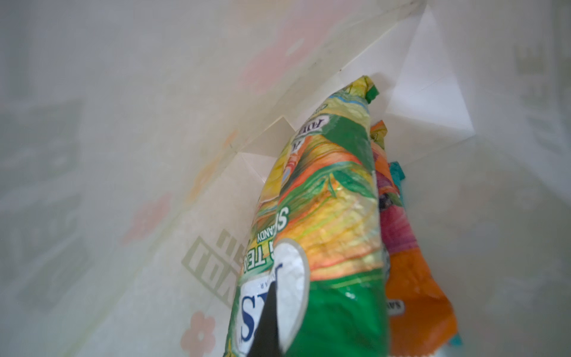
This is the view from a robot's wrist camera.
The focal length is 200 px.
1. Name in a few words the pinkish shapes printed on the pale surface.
Flowers
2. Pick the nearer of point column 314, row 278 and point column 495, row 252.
point column 314, row 278
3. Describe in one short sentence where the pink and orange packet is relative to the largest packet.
The pink and orange packet is just to the right of and partly behind the largest packet.
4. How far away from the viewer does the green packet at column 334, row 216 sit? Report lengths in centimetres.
6.8 cm
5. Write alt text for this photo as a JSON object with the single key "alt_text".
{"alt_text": "Close-up of colourful, shiny packets inside a white container with printed lettering and designs."}
